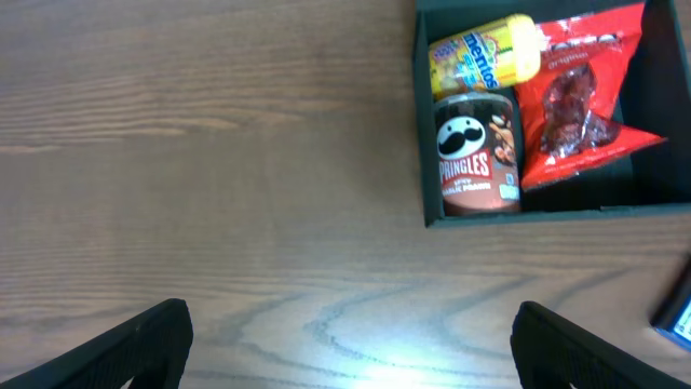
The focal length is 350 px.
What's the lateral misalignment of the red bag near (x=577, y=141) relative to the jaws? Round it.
right by 19 cm
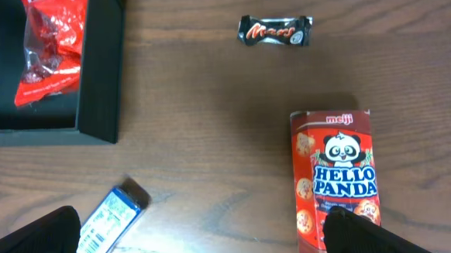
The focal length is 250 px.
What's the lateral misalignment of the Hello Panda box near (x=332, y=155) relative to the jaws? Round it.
right by 12 cm
